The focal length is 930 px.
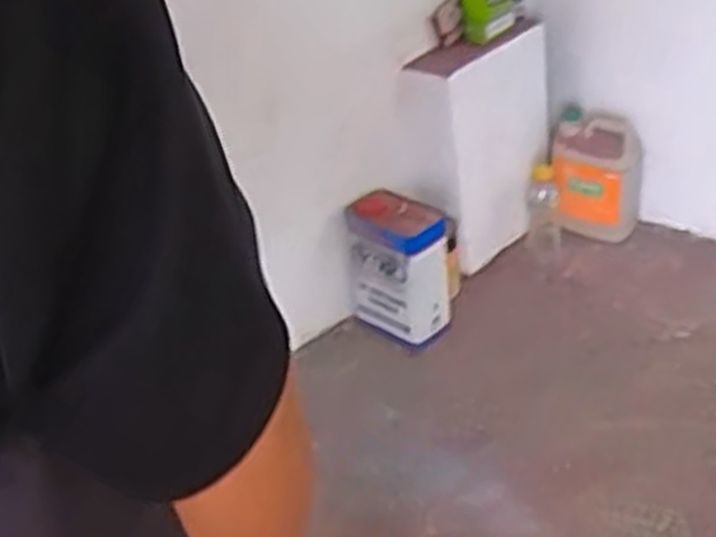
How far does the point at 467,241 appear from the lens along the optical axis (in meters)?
1.863

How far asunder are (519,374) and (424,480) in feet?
0.948

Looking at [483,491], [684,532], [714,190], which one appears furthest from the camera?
[714,190]

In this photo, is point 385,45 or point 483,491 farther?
point 385,45

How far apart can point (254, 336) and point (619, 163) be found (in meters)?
1.696

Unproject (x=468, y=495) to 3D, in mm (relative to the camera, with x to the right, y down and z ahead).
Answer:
(176, 361, 1474)

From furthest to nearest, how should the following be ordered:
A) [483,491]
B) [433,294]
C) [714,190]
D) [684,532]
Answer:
[714,190] → [433,294] → [483,491] → [684,532]

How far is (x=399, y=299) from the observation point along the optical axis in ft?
5.686

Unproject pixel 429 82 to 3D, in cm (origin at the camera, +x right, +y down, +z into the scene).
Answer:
(13.6, -35.4, 176.7)

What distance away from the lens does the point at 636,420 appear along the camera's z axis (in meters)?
1.545

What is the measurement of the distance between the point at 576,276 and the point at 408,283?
0.405 m

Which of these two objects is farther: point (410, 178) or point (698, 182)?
point (698, 182)

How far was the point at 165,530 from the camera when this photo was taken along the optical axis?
26.21 inches

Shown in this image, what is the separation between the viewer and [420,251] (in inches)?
64.55

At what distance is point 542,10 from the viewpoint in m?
2.048

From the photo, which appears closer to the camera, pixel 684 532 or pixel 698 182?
pixel 684 532

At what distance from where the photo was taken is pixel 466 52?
6.081 ft

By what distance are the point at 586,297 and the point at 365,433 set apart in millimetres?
534

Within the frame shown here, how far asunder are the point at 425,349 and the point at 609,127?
627 mm

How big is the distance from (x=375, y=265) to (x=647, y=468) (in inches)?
23.50

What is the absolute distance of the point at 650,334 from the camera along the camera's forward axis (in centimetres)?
171.2

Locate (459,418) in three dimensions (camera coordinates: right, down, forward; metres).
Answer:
(0.177, 0.260, 1.616)

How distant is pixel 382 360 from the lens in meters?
1.768
